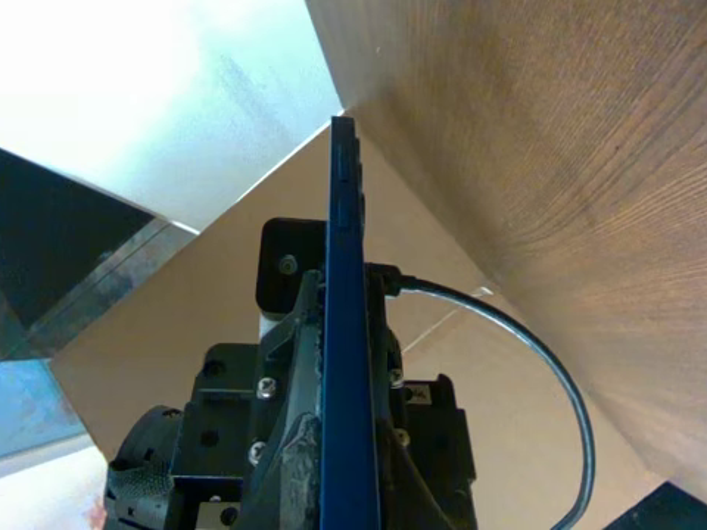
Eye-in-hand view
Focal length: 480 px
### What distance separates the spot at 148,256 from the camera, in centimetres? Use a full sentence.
In this image, the depth of the spot at 148,256 is roughly 98.1 cm.

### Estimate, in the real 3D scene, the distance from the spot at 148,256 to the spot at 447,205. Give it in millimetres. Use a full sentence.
The distance of the spot at 148,256 from the spot at 447,205 is about 628 mm.

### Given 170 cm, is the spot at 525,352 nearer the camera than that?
Yes.

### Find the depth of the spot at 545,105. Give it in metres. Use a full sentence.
In camera coordinates, the spot at 545,105 has a depth of 0.294 m.

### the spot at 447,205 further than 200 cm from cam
No.

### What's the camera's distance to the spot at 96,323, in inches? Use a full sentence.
The spot at 96,323 lies at roughly 35.5 in from the camera.

